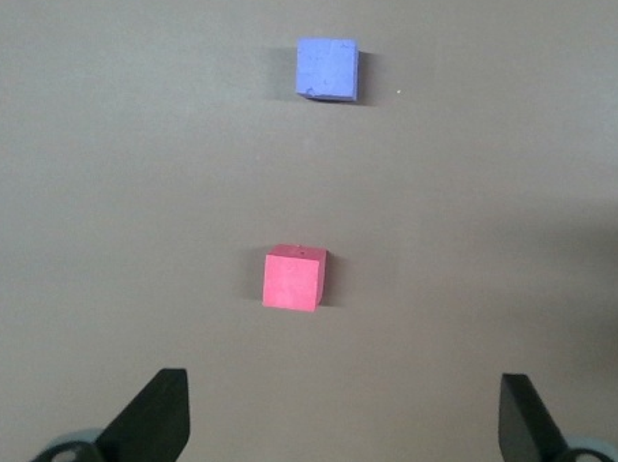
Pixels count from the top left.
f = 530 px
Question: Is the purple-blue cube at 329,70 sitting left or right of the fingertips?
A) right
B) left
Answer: B)

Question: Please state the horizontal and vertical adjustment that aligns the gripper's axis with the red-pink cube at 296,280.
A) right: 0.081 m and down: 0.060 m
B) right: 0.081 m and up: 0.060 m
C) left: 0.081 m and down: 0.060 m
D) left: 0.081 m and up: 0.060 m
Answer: C)

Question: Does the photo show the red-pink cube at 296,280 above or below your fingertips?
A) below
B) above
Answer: B)

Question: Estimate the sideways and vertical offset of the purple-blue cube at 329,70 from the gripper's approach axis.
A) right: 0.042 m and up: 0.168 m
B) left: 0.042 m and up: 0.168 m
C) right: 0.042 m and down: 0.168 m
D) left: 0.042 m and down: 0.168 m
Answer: B)

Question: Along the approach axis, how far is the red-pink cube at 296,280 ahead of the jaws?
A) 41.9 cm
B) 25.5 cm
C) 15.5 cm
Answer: A)

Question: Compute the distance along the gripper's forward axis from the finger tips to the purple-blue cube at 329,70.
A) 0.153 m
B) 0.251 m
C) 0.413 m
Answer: C)

